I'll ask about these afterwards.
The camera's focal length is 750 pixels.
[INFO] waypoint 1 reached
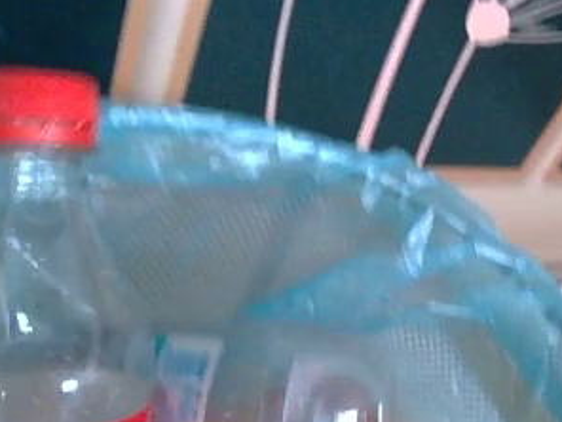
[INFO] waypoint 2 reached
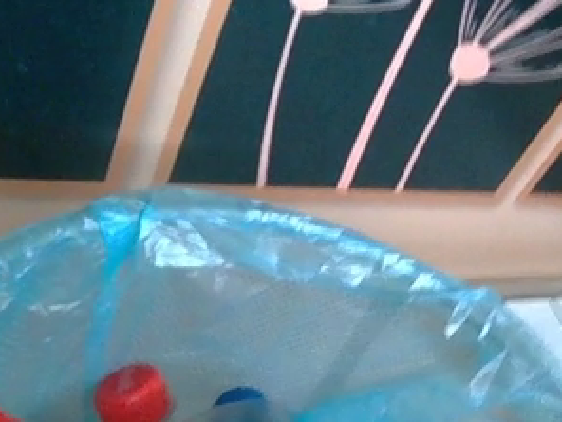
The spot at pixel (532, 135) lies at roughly 63cm from the camera.
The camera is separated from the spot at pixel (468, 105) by 57cm.
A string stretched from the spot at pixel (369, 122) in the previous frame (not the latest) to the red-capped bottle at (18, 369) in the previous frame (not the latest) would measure 38cm.
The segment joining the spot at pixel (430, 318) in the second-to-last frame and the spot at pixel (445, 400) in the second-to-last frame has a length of 3cm.
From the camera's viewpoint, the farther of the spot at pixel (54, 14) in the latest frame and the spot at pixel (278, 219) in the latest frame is the spot at pixel (54, 14) in the latest frame.
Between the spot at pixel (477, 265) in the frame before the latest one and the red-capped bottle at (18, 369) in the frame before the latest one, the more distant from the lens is the spot at pixel (477, 265) in the frame before the latest one.
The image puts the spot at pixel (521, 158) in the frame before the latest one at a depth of 62cm.
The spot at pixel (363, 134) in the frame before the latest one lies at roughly 54cm from the camera.
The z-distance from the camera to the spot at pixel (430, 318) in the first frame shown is 27cm.
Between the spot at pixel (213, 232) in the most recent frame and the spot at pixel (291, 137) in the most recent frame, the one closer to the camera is the spot at pixel (213, 232) in the most recent frame.
